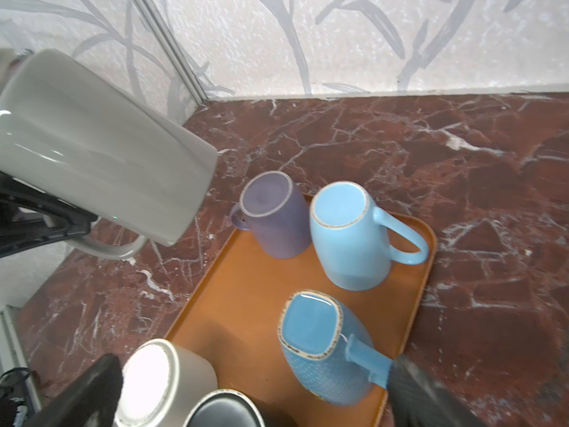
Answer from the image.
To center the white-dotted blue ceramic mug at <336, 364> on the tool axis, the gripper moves 6.7 centimeters to the right and 10.8 centimeters down.
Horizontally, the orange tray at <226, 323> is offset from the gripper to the left.
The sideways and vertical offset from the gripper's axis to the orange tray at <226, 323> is 2.9 centimeters to the left and 21.3 centimeters down.
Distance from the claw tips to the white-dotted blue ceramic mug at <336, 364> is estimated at 14.9 centimeters.
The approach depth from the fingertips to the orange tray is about 21.0 centimeters.
